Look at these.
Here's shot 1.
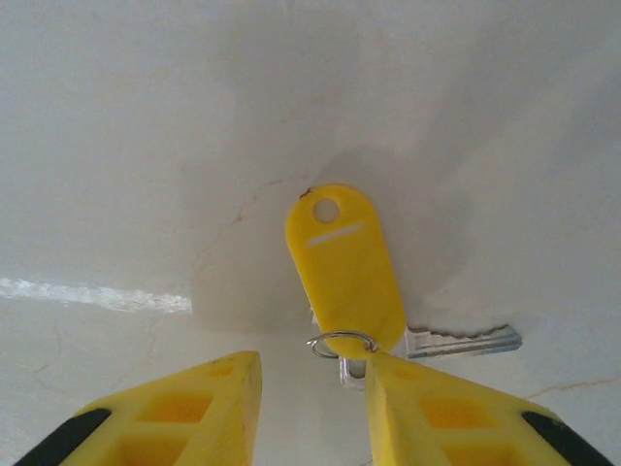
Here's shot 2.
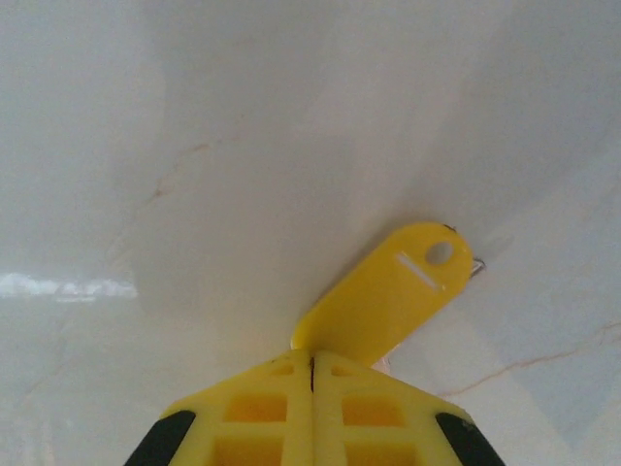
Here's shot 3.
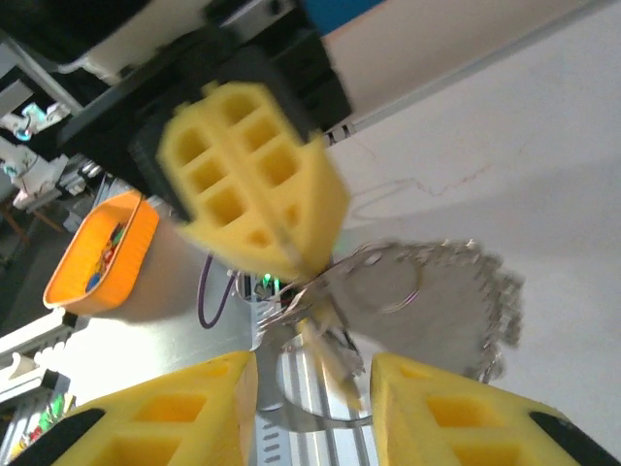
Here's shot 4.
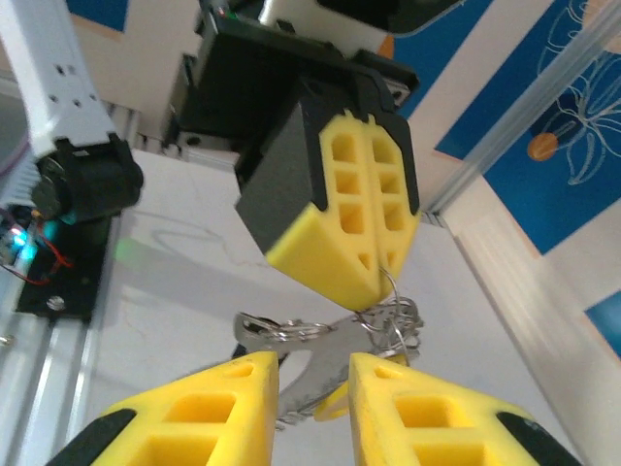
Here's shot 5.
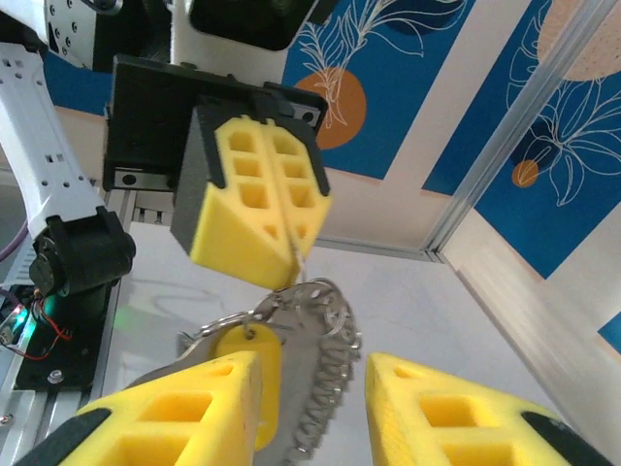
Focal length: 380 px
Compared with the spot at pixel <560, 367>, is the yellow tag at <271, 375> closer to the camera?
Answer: yes
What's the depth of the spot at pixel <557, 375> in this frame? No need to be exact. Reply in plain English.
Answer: It's roughly 700 mm from the lens.
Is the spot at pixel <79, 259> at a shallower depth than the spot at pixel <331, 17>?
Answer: yes
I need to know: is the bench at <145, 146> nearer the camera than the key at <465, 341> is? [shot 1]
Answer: yes
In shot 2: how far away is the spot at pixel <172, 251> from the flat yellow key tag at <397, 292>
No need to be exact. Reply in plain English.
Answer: Around 51 mm, point to point.
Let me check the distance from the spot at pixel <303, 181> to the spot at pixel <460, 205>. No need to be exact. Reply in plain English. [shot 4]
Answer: It comes to 919 mm.
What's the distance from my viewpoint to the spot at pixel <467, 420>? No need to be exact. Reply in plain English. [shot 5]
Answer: Roughly 70 mm.
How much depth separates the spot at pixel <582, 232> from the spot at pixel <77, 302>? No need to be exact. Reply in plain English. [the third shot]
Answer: 256 mm farther.
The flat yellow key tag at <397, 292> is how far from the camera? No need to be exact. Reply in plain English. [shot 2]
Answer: The depth is 88 mm.
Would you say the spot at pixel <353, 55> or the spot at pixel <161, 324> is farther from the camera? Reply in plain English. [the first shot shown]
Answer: The spot at pixel <161, 324>, by depth.
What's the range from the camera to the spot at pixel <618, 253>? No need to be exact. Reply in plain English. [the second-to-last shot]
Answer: The spot at pixel <618, 253> sits about 641 mm away.
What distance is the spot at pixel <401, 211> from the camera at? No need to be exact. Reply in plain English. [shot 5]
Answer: About 927 mm from the camera.
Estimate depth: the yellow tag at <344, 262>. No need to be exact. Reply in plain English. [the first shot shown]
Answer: 92 mm from the camera.
